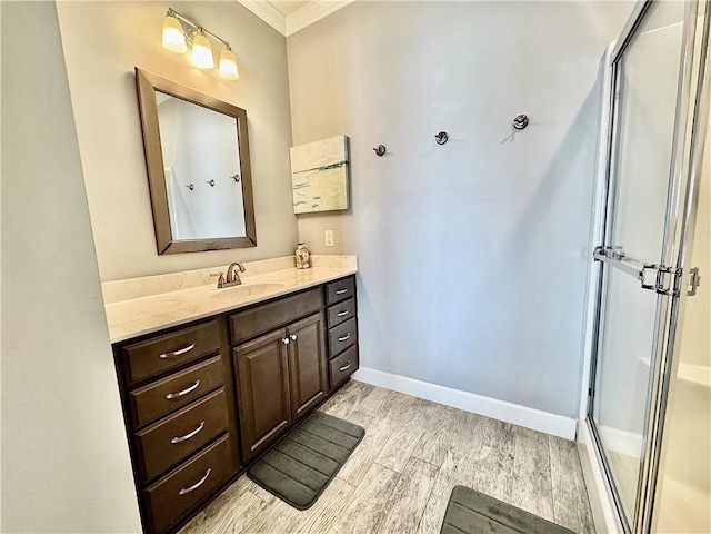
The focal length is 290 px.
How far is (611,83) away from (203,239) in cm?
221

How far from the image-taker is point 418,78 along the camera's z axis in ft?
5.77

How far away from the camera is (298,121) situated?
2.24 meters

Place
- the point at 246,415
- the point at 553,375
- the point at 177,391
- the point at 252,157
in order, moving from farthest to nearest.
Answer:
the point at 252,157 > the point at 553,375 > the point at 246,415 > the point at 177,391

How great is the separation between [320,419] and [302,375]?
14.0 inches

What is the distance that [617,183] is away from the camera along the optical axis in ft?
4.33

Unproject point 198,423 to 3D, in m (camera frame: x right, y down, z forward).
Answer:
(-0.63, 0.62, 1.16)

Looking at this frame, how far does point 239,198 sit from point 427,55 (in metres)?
1.45

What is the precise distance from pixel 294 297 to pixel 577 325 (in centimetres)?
151

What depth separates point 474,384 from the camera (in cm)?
184

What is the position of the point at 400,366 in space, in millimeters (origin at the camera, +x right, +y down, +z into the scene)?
(324, 717, 2098)

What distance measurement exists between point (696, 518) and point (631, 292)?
2.88 feet

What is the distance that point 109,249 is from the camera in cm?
137

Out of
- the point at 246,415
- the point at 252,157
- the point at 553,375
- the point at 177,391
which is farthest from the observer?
the point at 252,157

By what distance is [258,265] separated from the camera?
6.75 ft

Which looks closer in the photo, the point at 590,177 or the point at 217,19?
the point at 590,177

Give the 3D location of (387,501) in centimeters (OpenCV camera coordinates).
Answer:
(14, 103, 128)

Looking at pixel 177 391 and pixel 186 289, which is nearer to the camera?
pixel 177 391

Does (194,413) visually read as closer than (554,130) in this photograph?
Yes

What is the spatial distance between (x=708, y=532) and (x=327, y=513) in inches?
56.4

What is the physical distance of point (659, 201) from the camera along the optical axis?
1.00m

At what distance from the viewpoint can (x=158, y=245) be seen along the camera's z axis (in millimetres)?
1538

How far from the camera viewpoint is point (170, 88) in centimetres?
154
